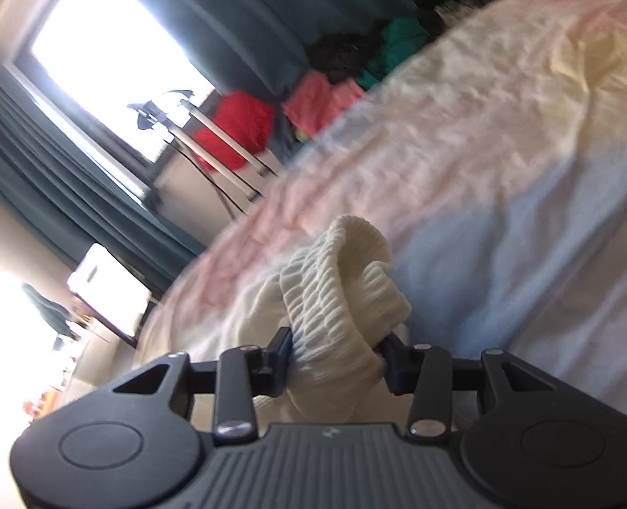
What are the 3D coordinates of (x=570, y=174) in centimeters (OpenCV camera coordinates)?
(19.5, -6.3, 19.3)

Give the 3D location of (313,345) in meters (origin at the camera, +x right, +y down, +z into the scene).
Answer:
(0.000, 0.034, 0.121)

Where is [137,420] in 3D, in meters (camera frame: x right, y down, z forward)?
(-0.037, 0.034, 0.055)

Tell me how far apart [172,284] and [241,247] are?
149.5cm

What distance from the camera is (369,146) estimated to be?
453 millimetres

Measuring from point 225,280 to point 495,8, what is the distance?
28.90 inches

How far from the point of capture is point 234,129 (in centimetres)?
121.1

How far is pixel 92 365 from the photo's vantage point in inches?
46.34

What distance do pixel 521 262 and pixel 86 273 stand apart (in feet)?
4.862

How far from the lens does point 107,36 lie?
4.056 ft

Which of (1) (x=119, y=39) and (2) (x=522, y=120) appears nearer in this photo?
(2) (x=522, y=120)

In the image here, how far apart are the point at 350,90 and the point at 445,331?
3.586ft

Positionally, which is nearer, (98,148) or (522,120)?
(522,120)

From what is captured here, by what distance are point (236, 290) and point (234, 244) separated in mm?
108

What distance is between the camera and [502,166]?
0.261 meters

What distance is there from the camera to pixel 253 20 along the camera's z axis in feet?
3.938

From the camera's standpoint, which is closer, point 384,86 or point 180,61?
point 384,86

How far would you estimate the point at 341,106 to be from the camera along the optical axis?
111.0 cm

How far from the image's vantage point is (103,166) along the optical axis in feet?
4.975

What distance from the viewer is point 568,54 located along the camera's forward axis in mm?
257

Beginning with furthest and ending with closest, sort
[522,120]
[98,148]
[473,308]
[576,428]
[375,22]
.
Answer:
[98,148] > [375,22] > [522,120] > [473,308] > [576,428]

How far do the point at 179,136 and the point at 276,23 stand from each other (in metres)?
0.716

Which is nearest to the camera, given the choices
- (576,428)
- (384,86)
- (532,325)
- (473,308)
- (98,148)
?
(576,428)
